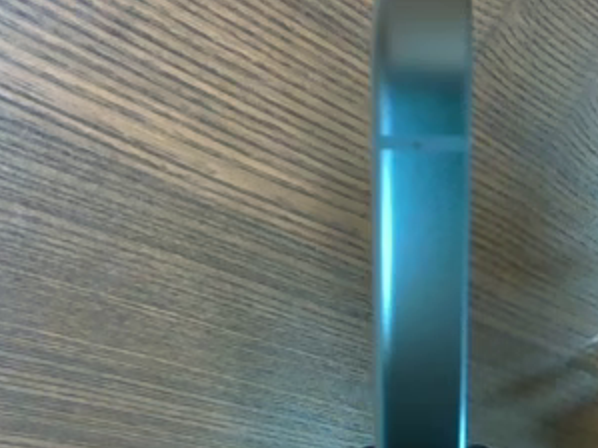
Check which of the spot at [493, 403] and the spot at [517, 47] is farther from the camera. The spot at [493, 403], I'd say.
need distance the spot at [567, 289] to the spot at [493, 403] roughly 5.0 centimetres
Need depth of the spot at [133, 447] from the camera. Close to 20.0 centimetres.
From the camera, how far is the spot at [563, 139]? It's about 18.3 centimetres away.
